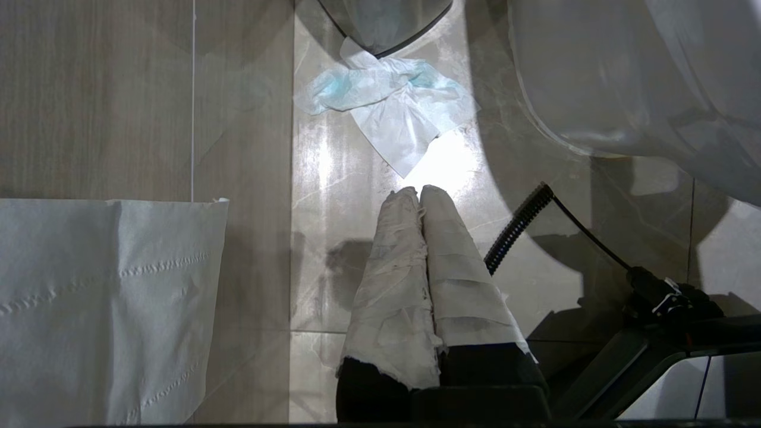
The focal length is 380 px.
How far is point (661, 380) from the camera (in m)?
0.34
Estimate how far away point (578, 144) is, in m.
0.57
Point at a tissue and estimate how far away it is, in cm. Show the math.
Position in the image: (408, 104)
Endpoints: (364, 135), (415, 59)
Span in pixels = sqrt((415 - 364)^2 + (135 - 59)^2) = 92 px
True span ≈ 13.9 cm
Distance = focal length * true span / span in pixels = 380 * 13.9 / 92 = 57.4 cm
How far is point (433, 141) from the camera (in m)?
0.59
